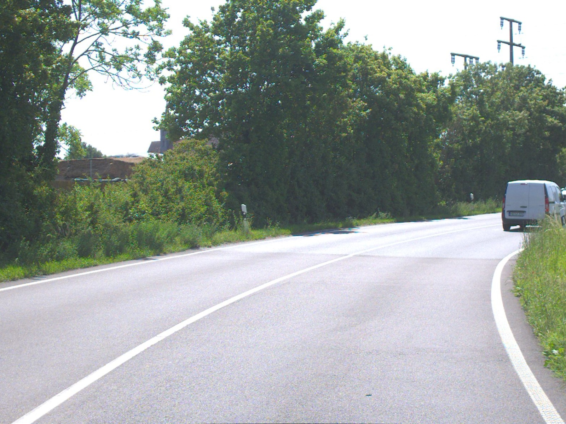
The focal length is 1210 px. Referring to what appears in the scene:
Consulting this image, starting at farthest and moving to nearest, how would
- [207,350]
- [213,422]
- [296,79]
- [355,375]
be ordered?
1. [296,79]
2. [207,350]
3. [355,375]
4. [213,422]

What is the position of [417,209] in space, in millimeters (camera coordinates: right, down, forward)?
(6083, -120, 54689)

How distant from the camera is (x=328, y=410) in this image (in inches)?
339

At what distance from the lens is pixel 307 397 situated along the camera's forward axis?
9014 millimetres

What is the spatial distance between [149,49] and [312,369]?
20098 millimetres

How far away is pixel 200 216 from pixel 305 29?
9948 mm

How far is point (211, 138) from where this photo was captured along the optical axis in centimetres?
4164

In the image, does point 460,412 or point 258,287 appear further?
point 258,287

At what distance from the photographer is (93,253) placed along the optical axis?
2398 cm

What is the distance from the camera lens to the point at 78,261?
71.3ft

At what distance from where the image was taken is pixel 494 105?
67.0 m

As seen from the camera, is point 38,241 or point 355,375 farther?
point 38,241

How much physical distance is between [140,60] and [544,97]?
4545 centimetres

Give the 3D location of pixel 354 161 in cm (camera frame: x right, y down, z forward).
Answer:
(289, -203, 4895)

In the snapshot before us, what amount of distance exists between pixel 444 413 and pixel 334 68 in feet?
112

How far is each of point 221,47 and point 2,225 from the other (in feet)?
67.7

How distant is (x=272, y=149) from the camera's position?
42.2 m

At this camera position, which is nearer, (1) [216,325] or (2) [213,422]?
(2) [213,422]

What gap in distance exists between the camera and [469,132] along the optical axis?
6642 centimetres

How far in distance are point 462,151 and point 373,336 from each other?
51180 mm

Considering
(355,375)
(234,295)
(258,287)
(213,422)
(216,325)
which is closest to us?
(213,422)

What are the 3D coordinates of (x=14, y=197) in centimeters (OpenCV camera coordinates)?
(-545, -30, 2464)

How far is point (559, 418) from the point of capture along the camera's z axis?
328 inches
